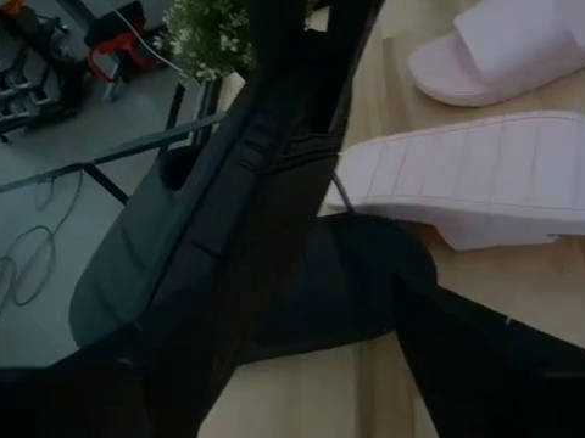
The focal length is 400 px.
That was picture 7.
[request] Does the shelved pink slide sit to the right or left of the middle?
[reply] right
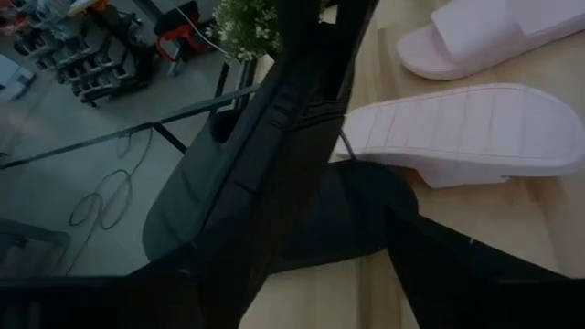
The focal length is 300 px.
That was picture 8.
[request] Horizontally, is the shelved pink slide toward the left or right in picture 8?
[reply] right
